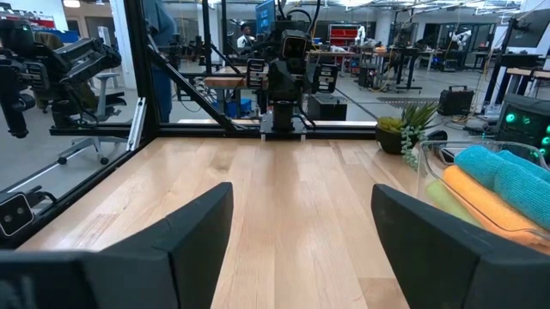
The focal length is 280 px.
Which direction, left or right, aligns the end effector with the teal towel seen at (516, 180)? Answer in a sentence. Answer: The teal towel seen at (516, 180) is positioned to the gripper's right.
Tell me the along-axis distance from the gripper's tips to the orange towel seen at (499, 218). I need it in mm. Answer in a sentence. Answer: Along the gripper's pointing direction, the orange towel seen at (499, 218) lies ahead of the fingertips by 155mm.
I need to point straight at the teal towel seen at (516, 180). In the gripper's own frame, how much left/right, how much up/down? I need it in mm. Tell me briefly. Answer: Go 245mm to the right and 73mm down.
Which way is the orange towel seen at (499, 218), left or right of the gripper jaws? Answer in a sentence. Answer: In the photo, the orange towel seen at (499, 218) is found to the right of the gripper.
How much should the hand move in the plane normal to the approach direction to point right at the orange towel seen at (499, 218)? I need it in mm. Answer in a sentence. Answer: It's 226mm to the right and 109mm down in the gripper's frame.
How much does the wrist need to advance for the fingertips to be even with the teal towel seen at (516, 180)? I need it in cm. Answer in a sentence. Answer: Along the tool axis, the teal towel seen at (516, 180) sits beyond the tool tip by 17cm.
